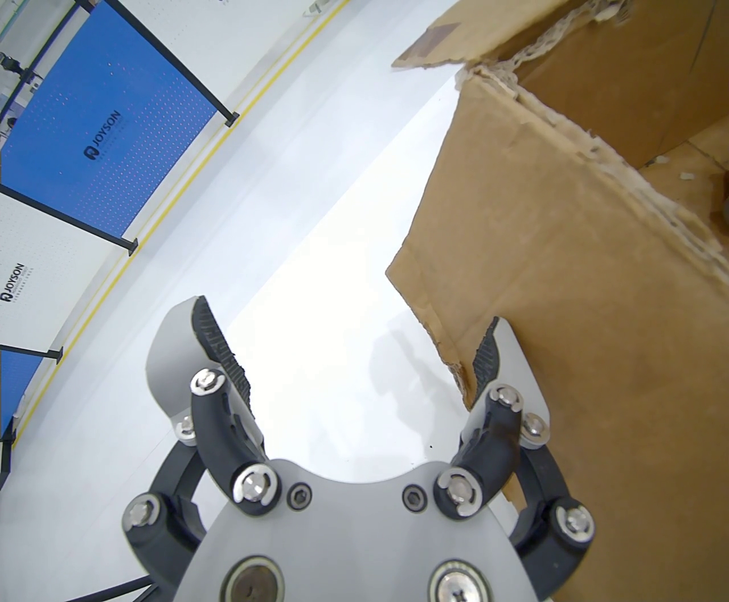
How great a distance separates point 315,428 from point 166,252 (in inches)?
89.47

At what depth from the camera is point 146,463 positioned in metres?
1.421

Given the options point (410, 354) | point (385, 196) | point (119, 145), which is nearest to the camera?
point (410, 354)

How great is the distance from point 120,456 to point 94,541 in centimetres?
55.3

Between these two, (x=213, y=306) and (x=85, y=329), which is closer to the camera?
(x=213, y=306)

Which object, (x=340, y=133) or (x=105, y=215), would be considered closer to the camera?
(x=340, y=133)

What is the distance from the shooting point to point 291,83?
193.6 cm

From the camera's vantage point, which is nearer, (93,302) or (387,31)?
(387,31)

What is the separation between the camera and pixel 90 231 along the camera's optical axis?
209.4 cm

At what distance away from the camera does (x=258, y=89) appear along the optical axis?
2.125m

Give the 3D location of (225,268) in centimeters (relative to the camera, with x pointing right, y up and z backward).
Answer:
(-75.8, 22.9, -160.3)

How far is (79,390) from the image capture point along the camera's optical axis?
79.74 inches

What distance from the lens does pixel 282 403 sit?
0.946 feet

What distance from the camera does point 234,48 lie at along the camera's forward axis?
6.386 feet

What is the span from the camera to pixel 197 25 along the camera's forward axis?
68.98 inches

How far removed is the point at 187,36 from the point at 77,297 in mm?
2344

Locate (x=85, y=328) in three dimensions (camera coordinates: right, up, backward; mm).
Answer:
(-2407, -194, -2314)

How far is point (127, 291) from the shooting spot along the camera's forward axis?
2.102 m

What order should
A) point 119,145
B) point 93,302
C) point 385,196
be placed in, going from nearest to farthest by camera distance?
point 385,196, point 119,145, point 93,302

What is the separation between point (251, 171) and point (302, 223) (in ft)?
2.443

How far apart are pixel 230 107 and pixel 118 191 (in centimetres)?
112.3

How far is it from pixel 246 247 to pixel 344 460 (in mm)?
1536

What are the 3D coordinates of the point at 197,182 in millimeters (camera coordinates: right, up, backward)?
(-1235, 991, -2116)
